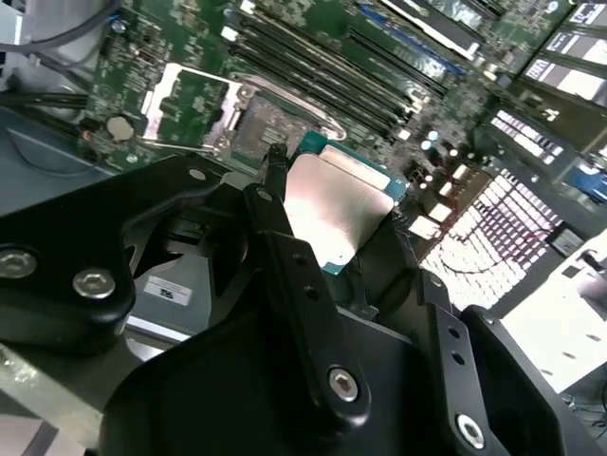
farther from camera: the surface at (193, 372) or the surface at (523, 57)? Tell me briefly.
It would be the surface at (523, 57).
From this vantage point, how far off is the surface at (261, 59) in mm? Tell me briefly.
Approximately 277 mm.
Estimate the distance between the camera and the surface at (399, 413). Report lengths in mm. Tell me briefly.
Roughly 70 mm.
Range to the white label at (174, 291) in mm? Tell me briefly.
Around 254 mm.
